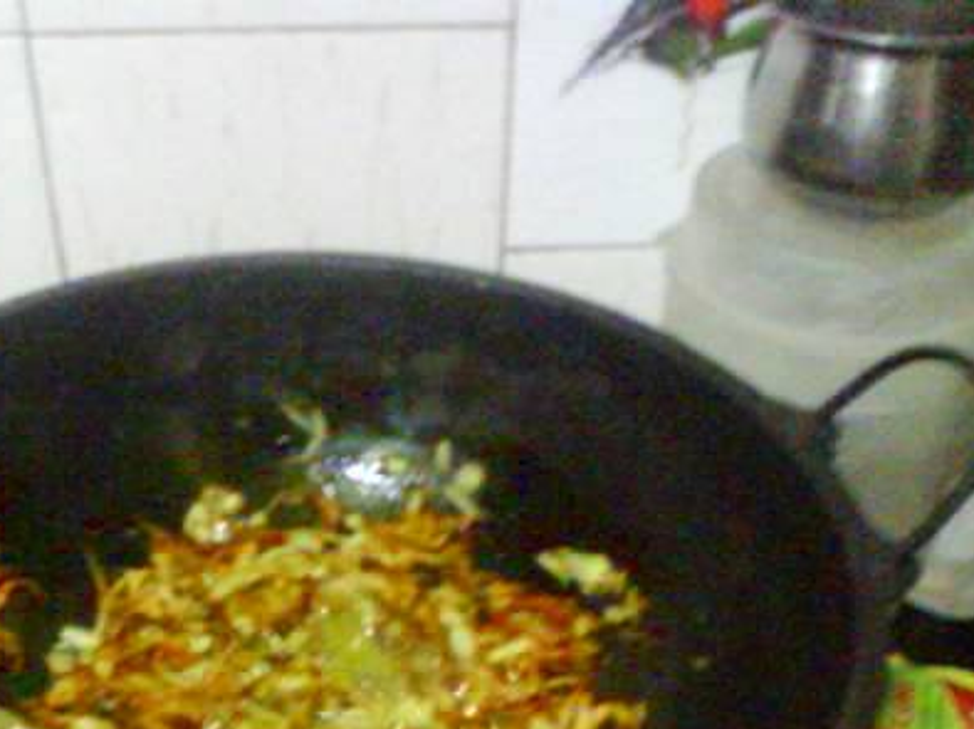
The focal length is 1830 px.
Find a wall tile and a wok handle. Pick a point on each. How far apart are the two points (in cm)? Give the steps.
Wall tile: at (275, 142), depth ≈ 59.0 cm
Wok handle: at (970, 468), depth ≈ 46.9 cm
Gap across the image ≈ 21.4 cm
Depth gap = 59.0 − 46.9 = 12.1 cm
Distance = √(gap across the image² + depth gap²) = √(21.4² + 12.1²) = 24.6 cm
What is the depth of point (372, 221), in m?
0.611
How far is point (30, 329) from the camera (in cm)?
55.2
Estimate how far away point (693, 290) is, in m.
0.600
